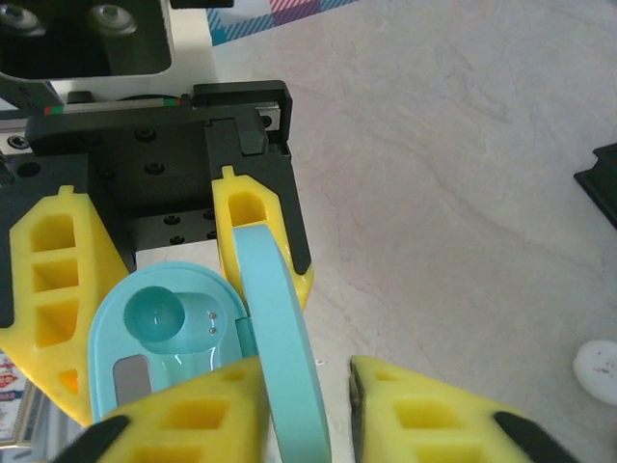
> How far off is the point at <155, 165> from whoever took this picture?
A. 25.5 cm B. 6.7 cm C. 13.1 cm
C.
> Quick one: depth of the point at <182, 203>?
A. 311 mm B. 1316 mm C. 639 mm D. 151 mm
D.
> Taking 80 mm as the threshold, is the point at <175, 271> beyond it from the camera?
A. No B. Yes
B.
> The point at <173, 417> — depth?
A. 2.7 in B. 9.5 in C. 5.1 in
A.
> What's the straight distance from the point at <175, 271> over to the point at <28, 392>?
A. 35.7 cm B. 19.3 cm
A.
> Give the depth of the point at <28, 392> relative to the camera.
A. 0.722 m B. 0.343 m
B.
